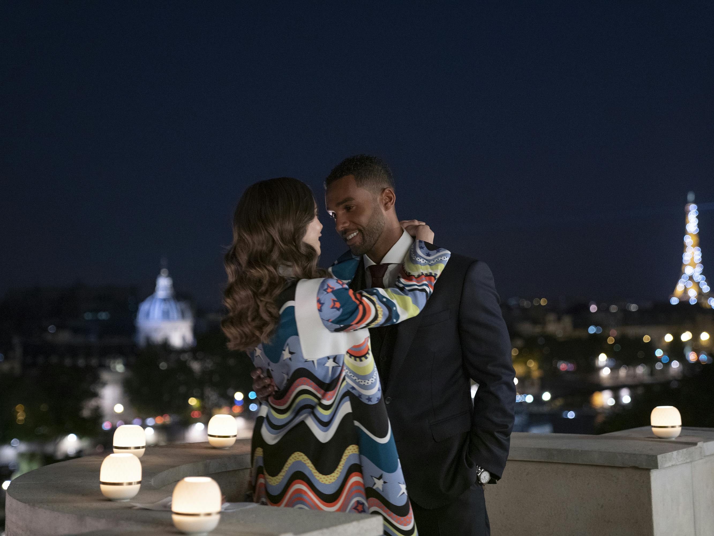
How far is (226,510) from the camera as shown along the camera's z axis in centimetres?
255

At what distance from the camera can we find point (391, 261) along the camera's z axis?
365cm

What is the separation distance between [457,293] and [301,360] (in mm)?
843

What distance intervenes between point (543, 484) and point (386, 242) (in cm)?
171

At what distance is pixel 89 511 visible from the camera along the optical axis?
2.65 metres

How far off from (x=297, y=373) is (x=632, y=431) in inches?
115

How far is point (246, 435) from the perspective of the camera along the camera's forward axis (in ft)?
144

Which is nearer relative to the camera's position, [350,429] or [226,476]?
[350,429]

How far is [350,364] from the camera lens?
292 cm

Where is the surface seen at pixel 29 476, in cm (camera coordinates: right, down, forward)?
(-131, 83, 342)

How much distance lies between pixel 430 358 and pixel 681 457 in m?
1.68

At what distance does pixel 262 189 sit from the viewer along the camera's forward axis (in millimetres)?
2971

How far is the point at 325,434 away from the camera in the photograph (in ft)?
9.29

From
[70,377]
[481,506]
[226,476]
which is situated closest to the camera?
[481,506]

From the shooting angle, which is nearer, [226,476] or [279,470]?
[279,470]

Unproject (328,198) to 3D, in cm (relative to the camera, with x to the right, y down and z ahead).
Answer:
(-13, -31, 376)

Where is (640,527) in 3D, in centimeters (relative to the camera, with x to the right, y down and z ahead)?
(137, 125, 413)

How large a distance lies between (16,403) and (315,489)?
50375 millimetres

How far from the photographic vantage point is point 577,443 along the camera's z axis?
14.8 ft

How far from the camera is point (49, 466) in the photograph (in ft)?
12.1

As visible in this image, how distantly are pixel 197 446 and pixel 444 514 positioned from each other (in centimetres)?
159

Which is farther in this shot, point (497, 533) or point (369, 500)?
point (497, 533)

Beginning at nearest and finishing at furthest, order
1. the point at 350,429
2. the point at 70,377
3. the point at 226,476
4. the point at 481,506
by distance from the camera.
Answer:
1. the point at 350,429
2. the point at 481,506
3. the point at 226,476
4. the point at 70,377
